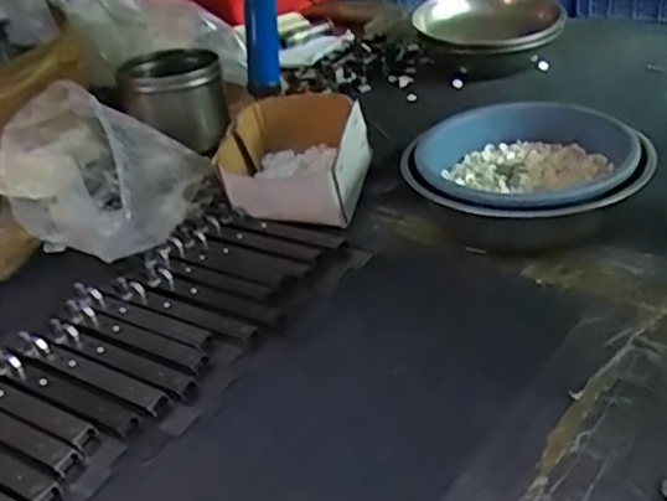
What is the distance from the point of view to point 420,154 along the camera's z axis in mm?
706

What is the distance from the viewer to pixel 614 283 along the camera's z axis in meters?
0.589

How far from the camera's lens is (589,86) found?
928 millimetres

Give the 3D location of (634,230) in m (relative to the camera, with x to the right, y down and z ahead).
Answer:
(0.277, -0.019, 0.645)

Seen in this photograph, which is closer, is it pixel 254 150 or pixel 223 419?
pixel 223 419

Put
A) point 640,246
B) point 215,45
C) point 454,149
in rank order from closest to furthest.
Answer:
point 640,246, point 454,149, point 215,45

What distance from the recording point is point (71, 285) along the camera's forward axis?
0.651 metres

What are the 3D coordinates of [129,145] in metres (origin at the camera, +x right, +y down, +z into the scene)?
(-0.186, -0.095, 0.637)

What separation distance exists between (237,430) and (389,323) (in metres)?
0.157

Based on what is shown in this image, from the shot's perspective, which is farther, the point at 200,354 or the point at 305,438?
the point at 200,354

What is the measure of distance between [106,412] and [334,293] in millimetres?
210

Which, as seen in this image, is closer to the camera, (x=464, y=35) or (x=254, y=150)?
(x=254, y=150)

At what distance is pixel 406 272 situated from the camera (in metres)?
0.634

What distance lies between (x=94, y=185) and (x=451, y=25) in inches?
22.12

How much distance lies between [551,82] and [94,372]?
27.94 inches

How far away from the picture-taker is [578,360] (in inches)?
20.26

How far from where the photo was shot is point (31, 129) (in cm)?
68.2

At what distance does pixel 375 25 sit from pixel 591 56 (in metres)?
0.372

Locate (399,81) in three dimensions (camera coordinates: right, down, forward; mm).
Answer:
(96, -245, 1013)

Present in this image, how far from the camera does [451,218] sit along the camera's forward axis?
2.339 feet

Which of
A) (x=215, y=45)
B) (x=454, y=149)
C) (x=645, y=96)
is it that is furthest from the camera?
(x=215, y=45)

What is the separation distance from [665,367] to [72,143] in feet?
2.113

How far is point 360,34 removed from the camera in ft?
3.820
